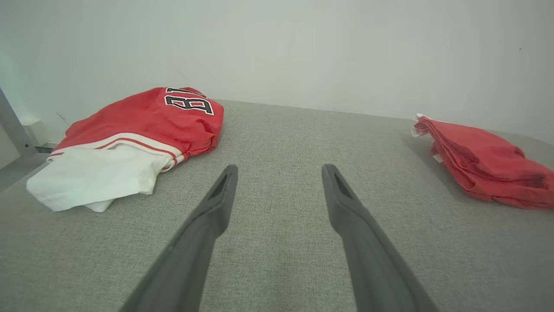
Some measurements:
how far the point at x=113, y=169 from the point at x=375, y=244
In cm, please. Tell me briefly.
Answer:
Just about 25.8 cm.
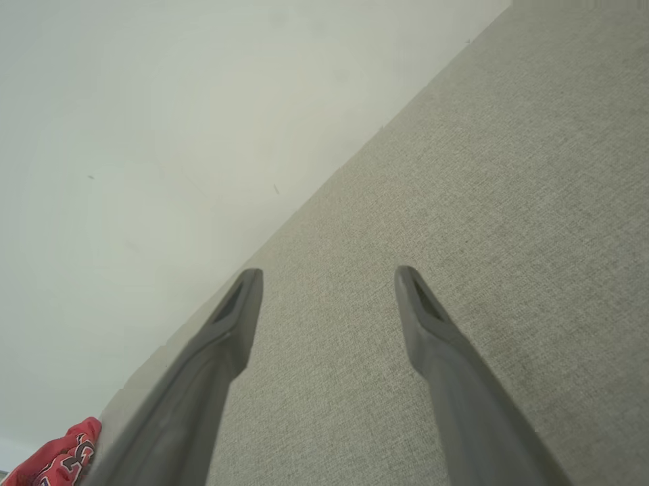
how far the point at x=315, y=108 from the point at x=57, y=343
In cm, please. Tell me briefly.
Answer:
Just about 76.9 cm.
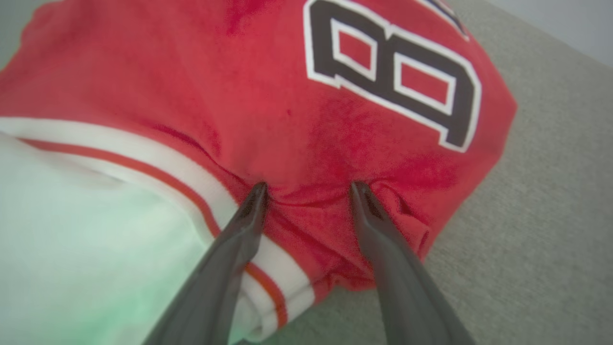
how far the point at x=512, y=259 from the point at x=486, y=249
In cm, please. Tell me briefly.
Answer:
Just about 1.2 cm.
